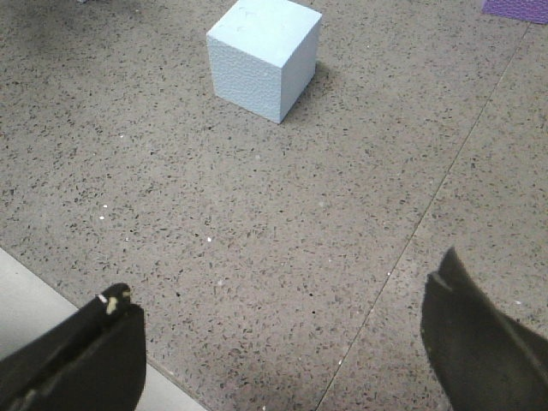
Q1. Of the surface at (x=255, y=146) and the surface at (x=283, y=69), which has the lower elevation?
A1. the surface at (x=255, y=146)

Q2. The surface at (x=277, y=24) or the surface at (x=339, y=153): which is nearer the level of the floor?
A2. the surface at (x=339, y=153)

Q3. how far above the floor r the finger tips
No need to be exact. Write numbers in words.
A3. thirteen centimetres

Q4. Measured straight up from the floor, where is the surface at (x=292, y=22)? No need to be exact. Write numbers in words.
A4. six centimetres

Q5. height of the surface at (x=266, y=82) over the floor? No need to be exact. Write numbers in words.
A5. four centimetres

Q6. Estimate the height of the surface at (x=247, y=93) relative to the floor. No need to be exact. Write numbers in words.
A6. two centimetres

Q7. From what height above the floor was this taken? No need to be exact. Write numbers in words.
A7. twenty-five centimetres

